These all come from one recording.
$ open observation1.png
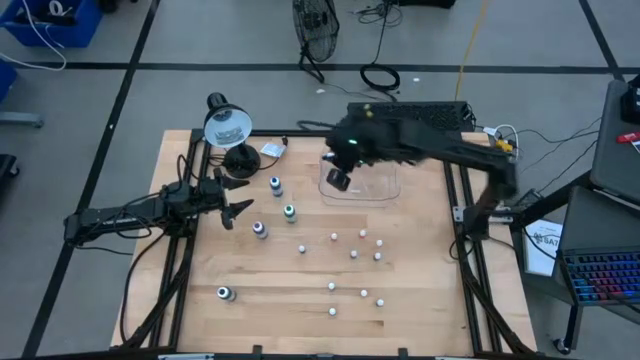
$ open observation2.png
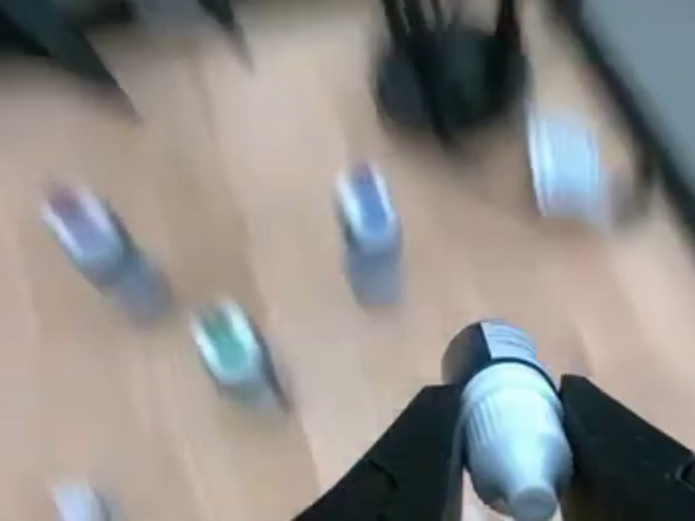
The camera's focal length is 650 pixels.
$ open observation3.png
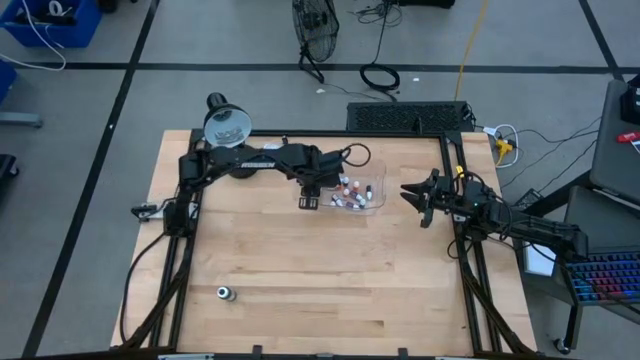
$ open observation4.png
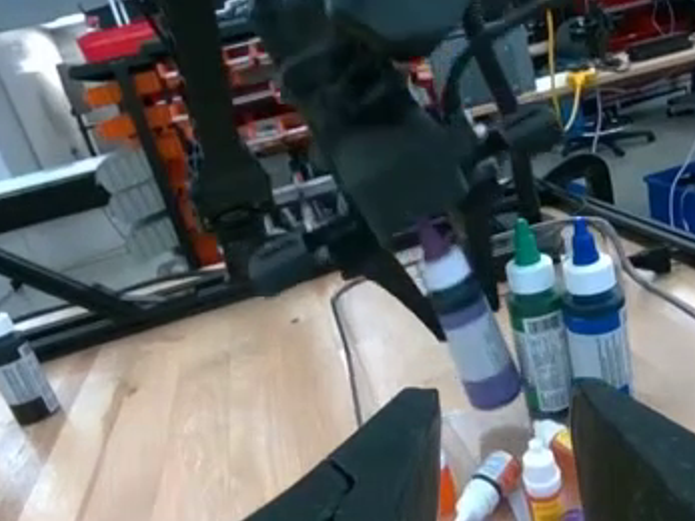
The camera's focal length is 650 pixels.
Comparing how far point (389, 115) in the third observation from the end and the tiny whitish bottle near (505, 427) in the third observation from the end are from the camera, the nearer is the tiny whitish bottle near (505, 427) in the third observation from the end.
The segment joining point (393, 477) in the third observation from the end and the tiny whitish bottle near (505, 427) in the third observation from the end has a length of 2.8cm.
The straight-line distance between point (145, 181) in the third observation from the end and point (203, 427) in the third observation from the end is 18.7cm.
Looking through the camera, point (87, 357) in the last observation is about 71.8cm away.
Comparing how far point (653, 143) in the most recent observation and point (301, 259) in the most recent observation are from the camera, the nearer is point (301, 259) in the most recent observation.
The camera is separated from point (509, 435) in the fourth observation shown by 36.2cm.
